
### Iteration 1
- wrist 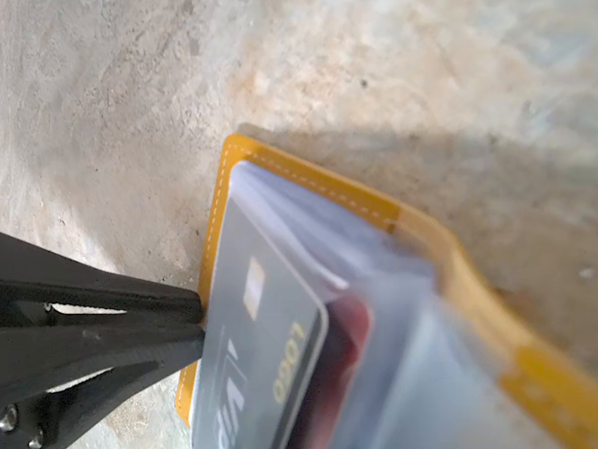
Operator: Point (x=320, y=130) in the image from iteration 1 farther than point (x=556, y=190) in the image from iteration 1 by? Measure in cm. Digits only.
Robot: 2.7
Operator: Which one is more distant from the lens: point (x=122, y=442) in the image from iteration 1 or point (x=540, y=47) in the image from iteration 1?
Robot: point (x=122, y=442) in the image from iteration 1

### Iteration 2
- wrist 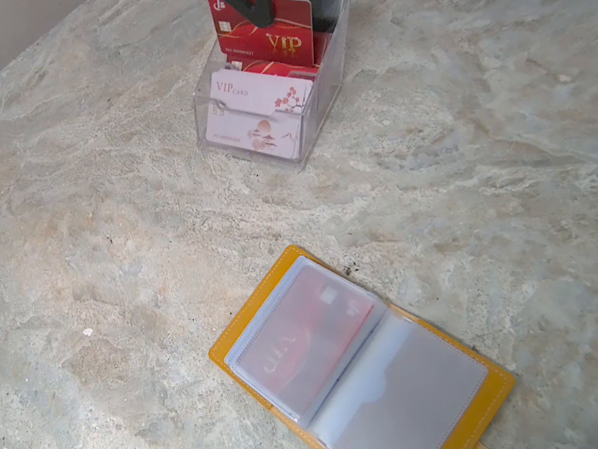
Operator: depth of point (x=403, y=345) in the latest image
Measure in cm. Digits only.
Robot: 29.0
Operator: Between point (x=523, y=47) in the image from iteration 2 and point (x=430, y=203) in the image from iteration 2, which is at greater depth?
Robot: point (x=523, y=47) in the image from iteration 2
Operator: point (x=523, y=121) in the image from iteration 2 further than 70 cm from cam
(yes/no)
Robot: no
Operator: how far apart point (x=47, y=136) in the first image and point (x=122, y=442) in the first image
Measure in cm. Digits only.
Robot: 18.1
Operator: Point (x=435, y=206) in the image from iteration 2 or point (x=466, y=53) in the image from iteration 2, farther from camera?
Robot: point (x=466, y=53) in the image from iteration 2
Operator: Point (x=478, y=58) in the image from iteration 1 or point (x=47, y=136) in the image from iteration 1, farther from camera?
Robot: point (x=47, y=136) in the image from iteration 1
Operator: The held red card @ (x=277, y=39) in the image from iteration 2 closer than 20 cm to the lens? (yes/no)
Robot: no
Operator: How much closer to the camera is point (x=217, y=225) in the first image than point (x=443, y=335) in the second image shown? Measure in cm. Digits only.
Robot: 16.2
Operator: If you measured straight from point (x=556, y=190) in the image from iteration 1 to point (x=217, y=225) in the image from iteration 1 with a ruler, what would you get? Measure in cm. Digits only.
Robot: 8.3
